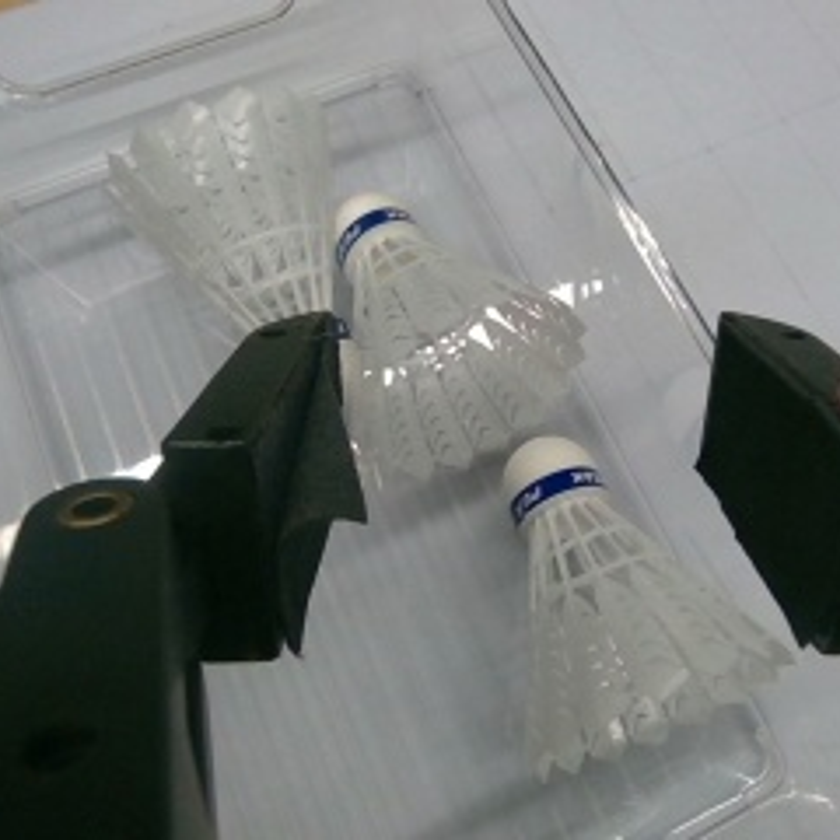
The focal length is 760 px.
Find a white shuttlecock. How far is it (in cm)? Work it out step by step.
Location: (222, 176)
Opposite edges: (144, 235), (330, 186)
Span in the image = sqrt((330 - 144)**2 + (235 - 186)**2) = 192 px
Actual span ~ 4.9 cm
Distance = focal length * actual span / span in the image = 760 * 4.9 / 192 = 19.4 cm
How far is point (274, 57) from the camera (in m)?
0.26
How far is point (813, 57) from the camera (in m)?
0.27
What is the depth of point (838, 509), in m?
0.08
